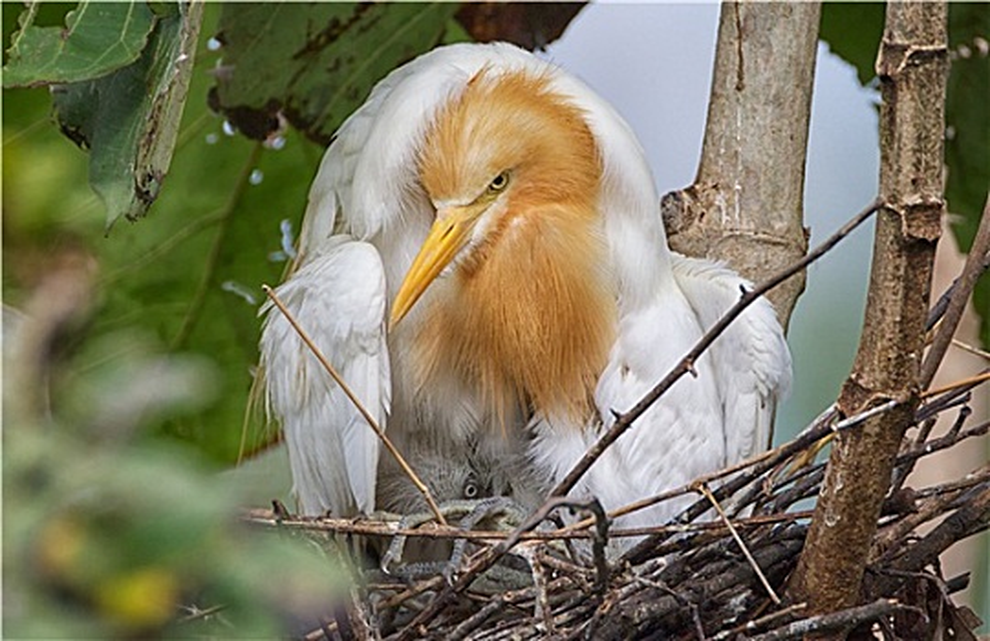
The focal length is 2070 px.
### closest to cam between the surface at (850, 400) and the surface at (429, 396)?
the surface at (850, 400)

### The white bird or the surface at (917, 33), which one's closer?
the surface at (917, 33)

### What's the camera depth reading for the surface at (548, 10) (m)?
1.49 m

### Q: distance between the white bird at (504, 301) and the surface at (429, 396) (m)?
0.07 m

